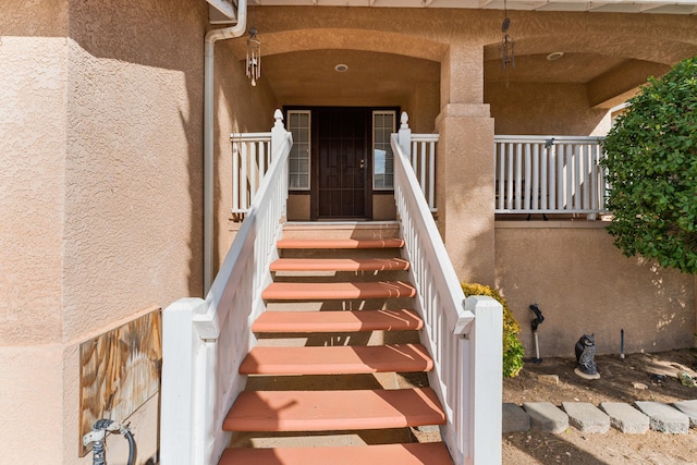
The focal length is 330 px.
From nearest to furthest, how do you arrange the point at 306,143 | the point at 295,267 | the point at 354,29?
the point at 295,267
the point at 354,29
the point at 306,143

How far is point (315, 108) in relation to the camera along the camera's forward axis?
6.30 meters

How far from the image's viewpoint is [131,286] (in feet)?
6.78

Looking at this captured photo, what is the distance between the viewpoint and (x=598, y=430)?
8.13ft

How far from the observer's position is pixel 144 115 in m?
2.21

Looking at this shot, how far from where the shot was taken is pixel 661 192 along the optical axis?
9.52 feet

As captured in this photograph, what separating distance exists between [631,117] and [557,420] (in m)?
2.84

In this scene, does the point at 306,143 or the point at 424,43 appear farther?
the point at 306,143

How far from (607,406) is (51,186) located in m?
4.02

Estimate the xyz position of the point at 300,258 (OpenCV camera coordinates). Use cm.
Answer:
(-47, 25, 321)

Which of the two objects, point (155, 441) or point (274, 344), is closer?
point (155, 441)

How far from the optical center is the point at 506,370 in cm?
276

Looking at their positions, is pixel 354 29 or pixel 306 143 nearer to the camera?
pixel 354 29

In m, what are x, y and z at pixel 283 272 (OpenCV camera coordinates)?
(-0.59, 0.36, 3.01)

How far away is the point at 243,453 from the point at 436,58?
3.98m

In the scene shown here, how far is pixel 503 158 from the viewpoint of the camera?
367 cm

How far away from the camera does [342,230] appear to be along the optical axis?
132 inches

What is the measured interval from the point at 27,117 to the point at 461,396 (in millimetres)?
2498

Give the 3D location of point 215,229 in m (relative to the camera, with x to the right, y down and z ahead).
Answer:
(-1.27, -0.03, 3.17)

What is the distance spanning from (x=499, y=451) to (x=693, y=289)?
3.86 m

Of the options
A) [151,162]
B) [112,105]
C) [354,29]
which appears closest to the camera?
[112,105]

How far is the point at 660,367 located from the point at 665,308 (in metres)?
0.68

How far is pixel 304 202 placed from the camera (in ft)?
20.6
